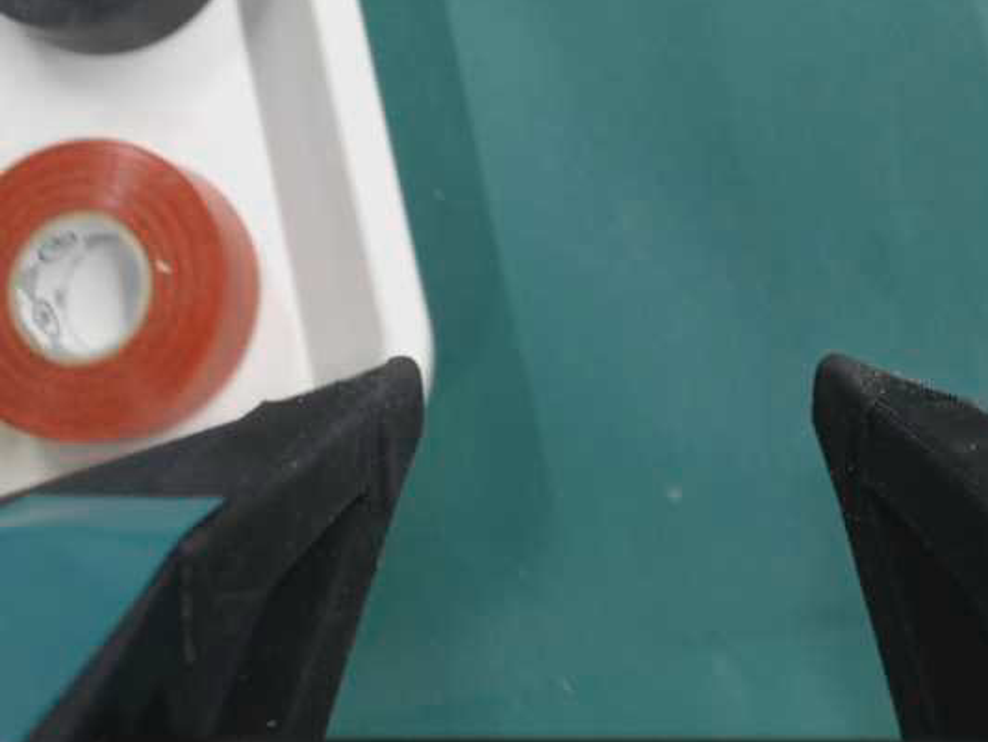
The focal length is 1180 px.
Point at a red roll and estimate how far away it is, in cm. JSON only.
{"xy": [80, 201], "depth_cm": 28.3}
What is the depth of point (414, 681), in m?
0.281
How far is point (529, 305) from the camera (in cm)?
28.7
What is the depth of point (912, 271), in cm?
27.4
